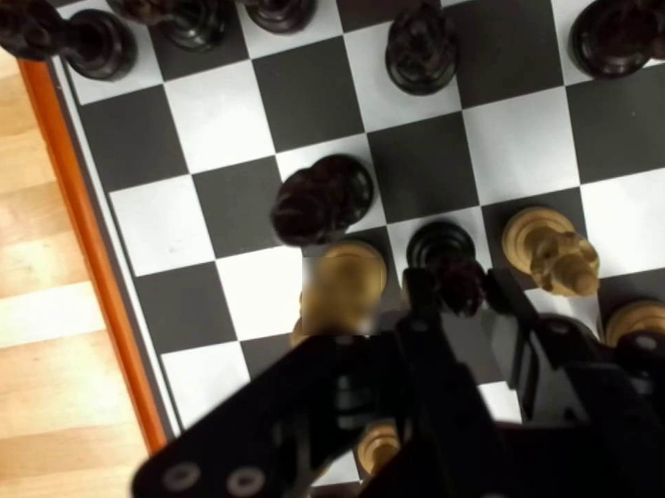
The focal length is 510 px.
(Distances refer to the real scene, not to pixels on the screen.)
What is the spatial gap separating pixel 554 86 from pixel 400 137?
6.3 cm

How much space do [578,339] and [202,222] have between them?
0.166 meters

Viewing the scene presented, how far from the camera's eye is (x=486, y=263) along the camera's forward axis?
212 millimetres

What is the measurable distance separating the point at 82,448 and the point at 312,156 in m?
0.214

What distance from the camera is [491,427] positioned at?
0.084 meters

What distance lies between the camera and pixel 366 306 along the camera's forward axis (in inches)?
6.97

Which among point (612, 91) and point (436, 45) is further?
point (612, 91)

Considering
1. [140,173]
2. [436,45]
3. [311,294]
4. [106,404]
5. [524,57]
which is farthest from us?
[106,404]

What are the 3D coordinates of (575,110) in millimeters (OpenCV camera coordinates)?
(95, -54, 192)

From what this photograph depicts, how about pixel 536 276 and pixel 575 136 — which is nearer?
pixel 536 276

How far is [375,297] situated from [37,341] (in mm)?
192

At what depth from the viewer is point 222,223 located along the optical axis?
0.754 ft

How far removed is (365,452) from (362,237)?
0.098 meters

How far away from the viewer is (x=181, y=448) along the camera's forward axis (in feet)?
0.289

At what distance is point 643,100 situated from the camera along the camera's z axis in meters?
0.187

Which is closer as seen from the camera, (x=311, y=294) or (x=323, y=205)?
(x=323, y=205)

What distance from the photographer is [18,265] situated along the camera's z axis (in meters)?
0.275

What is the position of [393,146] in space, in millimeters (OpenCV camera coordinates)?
(25, -42, 209)

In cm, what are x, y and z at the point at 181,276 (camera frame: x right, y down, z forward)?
(-6.9, 1.3, 23.9)

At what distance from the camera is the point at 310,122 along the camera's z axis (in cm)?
21.3

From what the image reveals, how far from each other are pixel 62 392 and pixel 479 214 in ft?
0.791

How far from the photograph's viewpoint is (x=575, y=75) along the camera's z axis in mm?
190

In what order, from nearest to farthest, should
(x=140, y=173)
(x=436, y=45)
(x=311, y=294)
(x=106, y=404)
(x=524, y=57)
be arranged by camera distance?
(x=436, y=45) → (x=311, y=294) → (x=524, y=57) → (x=140, y=173) → (x=106, y=404)
